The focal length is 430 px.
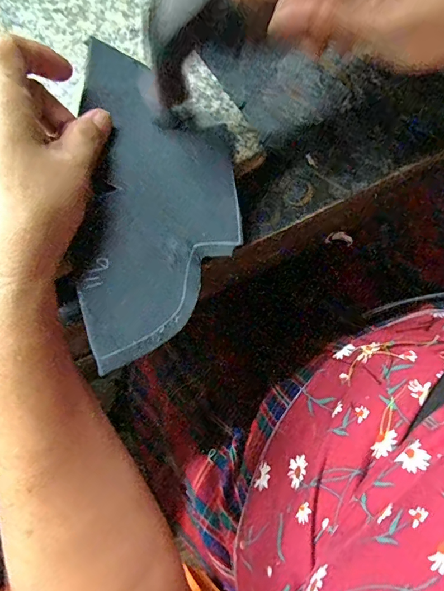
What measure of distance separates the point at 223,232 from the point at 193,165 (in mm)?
46

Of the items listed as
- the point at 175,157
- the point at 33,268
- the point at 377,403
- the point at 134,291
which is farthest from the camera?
the point at 377,403

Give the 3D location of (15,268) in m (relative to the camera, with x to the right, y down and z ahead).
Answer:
(-0.091, -0.012, 0.190)

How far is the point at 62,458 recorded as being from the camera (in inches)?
7.95

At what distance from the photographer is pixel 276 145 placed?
0.928 feet

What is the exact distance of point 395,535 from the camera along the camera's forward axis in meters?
0.20

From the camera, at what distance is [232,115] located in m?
0.27

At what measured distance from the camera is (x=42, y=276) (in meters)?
0.20

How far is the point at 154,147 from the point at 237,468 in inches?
10.37

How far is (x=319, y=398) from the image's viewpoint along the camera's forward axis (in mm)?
317

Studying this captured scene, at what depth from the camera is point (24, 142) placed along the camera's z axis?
19.8 cm

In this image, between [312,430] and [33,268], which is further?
[312,430]

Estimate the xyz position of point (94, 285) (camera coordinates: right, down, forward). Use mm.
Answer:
(-66, -5, 224)

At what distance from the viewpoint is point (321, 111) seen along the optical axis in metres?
0.29

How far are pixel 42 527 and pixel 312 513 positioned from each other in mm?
165

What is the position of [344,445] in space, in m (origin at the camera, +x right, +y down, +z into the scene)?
(0.081, 0.099, 0.286)

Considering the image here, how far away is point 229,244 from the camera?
0.25 metres

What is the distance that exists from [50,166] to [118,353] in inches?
3.71

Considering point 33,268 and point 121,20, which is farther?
point 121,20

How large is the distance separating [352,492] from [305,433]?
5.3 centimetres

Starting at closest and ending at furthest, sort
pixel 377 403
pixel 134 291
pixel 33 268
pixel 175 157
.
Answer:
pixel 33 268 < pixel 134 291 < pixel 175 157 < pixel 377 403

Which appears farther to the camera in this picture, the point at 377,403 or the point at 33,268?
the point at 377,403

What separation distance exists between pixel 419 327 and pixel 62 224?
0.27m
